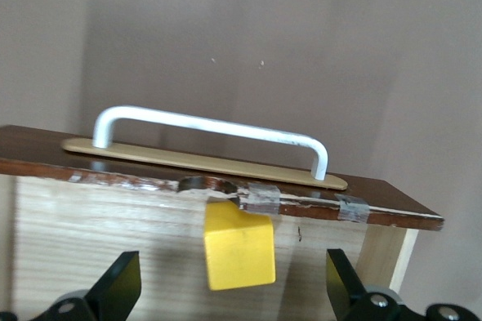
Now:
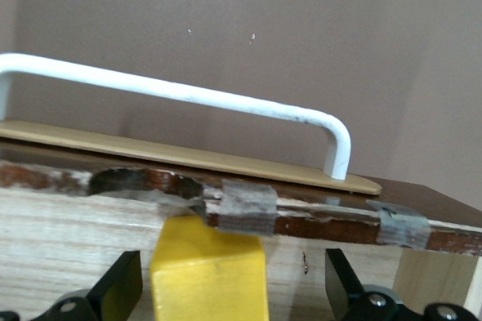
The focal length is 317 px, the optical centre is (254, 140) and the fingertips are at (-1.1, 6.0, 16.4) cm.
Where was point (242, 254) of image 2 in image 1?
[259, 226]
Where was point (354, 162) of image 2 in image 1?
[341, 158]
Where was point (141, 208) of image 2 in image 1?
[189, 197]
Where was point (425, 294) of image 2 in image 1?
[379, 253]
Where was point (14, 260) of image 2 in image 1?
[108, 230]
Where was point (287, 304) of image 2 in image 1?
[287, 261]
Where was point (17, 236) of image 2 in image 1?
[110, 215]
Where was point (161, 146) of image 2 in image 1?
[201, 158]
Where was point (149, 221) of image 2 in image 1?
[195, 206]
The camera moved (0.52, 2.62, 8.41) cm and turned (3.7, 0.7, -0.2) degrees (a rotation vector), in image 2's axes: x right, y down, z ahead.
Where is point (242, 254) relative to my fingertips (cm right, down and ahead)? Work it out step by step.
Match in image 1: (259, 226)
Lens distortion: small, but the point shifts too little to triangulate reliably
Estimated depth ~ 13.2 cm
Right of the camera = (x - centre x) * depth / focal length = (242 - 254) * 13.2 / 317 = -0.5 cm
Down from the camera = (y - centre y) * depth / focal length = (254 - 140) * 13.2 / 317 = 4.7 cm
From the fingertips = (right, down, depth) - fingertips = (-0.5, 4.7, 13.2) - (-1.1, 6.0, 16.4) = (0.6, -1.3, -3.2) cm
Between the fingers? maybe
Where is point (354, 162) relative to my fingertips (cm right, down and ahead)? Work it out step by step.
Match in image 1: (341, 158)
Lens distortion: small
Corrected for the turn = (341, 158) rotated by (-3.7, -0.7, 0.2) degrees = (337, 179)
Shift in x = 337 - 354 = -17 px
Pixels from centre = 337 - 254 = 83 px
Depth = (focal length * move right - pixels from centre * move ahead) / shift = (317 * 0.52 - 83 * 8.41) / (-17) = (164.84 - 698.03) / (-17) = -533.19 / (-17) = 31.4 cm
Right of the camera ~ 10.0 cm
Down from the camera ~ 2.3 cm
From the fingertips = (right, down, depth) - fingertips = (10.0, 2.3, 31.4) - (-1.1, 6.0, 16.4) = (11.1, -3.7, 15.0) cm
Between the fingers? no
